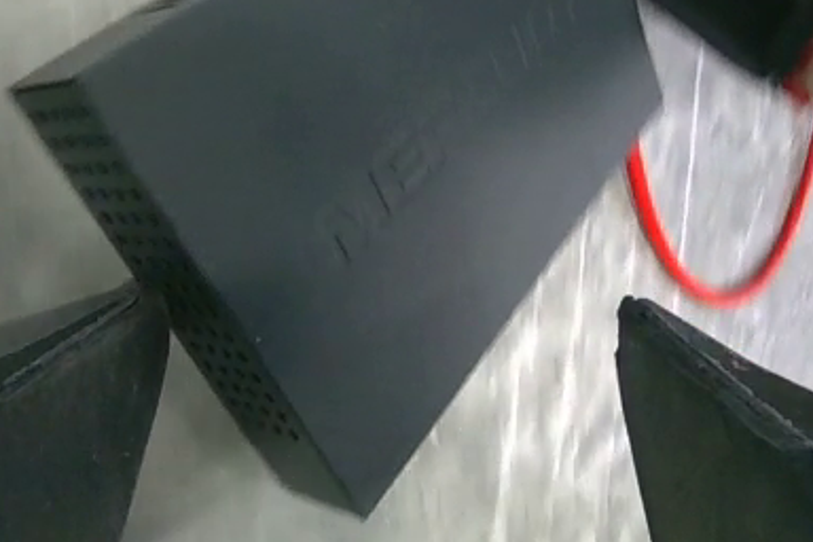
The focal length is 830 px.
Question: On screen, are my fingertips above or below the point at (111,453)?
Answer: Above.

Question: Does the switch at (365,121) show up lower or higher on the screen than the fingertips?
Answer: Higher.

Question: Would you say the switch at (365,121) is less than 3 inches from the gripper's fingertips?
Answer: Yes.

